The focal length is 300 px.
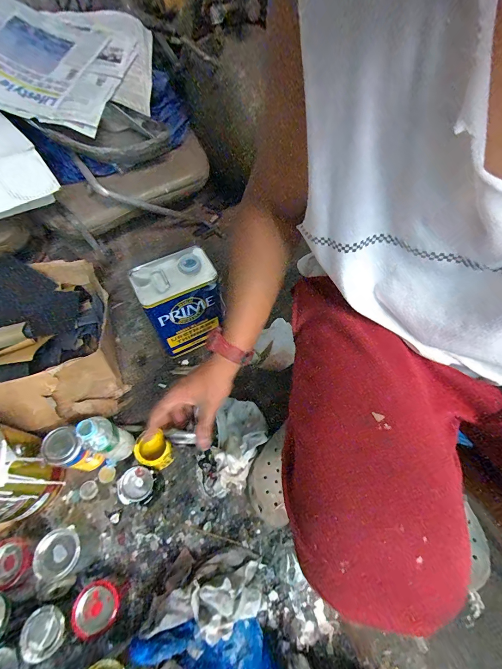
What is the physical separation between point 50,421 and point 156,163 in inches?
27.86

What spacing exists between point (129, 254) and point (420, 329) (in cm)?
87.1

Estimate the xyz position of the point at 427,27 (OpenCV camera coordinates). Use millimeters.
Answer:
(89, -156, 154)

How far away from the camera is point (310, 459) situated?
350 mm

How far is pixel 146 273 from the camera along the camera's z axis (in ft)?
2.06

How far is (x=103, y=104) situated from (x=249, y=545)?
100.8 centimetres

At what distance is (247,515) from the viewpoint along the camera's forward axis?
0.64 m

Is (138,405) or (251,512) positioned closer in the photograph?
(251,512)

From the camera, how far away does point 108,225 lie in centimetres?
83.1

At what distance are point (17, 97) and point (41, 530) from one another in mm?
937

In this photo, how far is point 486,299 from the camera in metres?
0.25

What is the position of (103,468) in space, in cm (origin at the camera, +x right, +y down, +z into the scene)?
(-32.1, 29.2, 66.5)

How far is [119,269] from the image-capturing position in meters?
0.94

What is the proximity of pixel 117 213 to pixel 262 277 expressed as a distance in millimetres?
608

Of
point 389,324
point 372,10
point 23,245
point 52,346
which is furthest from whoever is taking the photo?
point 23,245

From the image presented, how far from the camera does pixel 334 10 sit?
0.536 feet

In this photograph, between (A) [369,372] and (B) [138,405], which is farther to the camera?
(B) [138,405]

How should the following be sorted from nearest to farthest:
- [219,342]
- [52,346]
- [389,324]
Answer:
[389,324]
[219,342]
[52,346]

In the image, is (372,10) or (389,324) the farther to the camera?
(389,324)

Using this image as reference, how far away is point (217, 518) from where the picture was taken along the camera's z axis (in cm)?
63.4

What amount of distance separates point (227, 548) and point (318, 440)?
1.334 feet

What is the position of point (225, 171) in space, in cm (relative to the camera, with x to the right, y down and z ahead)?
(-7.8, -50.7, 94.8)

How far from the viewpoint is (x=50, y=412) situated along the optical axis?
0.64 m
